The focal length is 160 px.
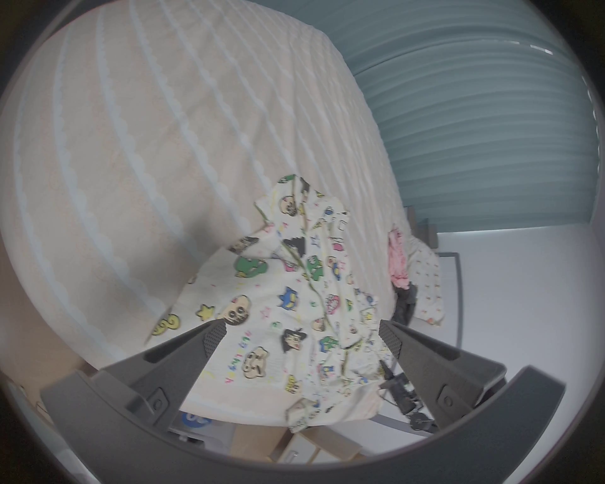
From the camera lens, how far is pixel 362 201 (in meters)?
0.533

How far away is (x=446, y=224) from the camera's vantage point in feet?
4.635

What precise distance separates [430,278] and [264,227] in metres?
1.382

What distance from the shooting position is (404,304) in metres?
0.786

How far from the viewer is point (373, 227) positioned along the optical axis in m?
0.598

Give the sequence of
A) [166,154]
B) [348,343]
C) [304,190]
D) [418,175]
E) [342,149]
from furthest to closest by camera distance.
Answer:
1. [418,175]
2. [342,149]
3. [348,343]
4. [304,190]
5. [166,154]

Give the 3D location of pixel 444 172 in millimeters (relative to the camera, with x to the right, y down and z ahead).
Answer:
(1204, -591, 1036)

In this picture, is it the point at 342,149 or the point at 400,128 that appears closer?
the point at 342,149

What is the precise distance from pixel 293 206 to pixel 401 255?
72.7cm

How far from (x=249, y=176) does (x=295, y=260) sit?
0.508ft

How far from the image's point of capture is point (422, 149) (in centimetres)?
101.2

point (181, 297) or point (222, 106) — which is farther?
point (222, 106)

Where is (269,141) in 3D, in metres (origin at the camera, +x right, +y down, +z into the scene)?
(-0.057, -0.180, 0.260)

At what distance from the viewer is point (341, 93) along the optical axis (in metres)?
0.518

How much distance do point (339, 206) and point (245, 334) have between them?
31.4 cm

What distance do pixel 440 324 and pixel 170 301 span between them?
4.744ft

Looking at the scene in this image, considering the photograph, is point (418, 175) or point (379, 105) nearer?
point (379, 105)

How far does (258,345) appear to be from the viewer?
21.3 cm

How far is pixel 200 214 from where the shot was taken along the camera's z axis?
0.180 meters

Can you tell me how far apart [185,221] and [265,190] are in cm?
12.8

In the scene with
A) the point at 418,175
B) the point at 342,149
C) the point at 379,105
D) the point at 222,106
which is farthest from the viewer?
the point at 418,175

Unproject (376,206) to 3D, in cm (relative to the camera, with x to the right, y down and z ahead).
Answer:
(31.3, -14.8, 64.2)

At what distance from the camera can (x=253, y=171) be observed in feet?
0.772
